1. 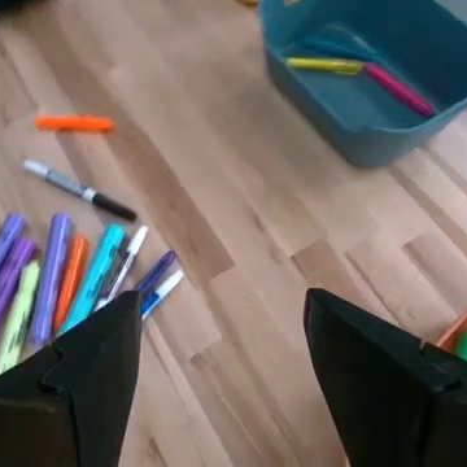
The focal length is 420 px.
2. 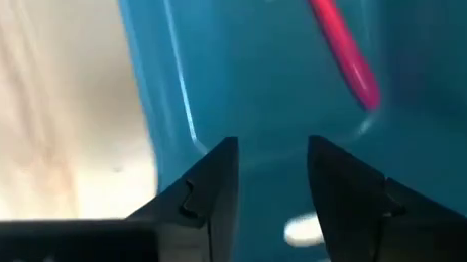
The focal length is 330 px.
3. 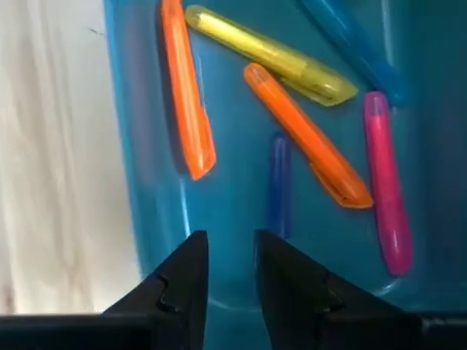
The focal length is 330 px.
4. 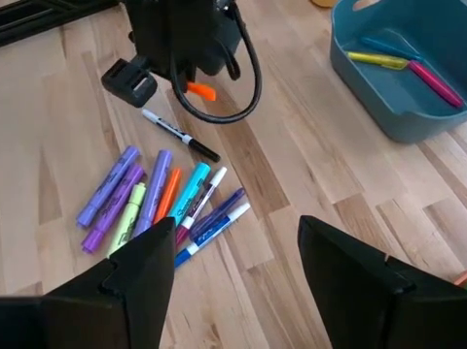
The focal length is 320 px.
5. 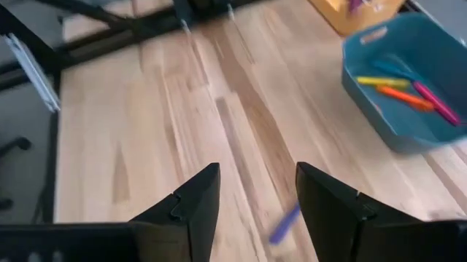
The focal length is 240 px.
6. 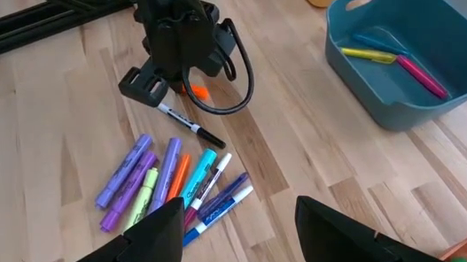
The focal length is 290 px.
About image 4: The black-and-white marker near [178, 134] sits thirteen inches from the gripper's fingertips.
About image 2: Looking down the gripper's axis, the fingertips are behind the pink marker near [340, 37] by three inches.
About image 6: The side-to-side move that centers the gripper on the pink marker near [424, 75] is eleven inches to the right.
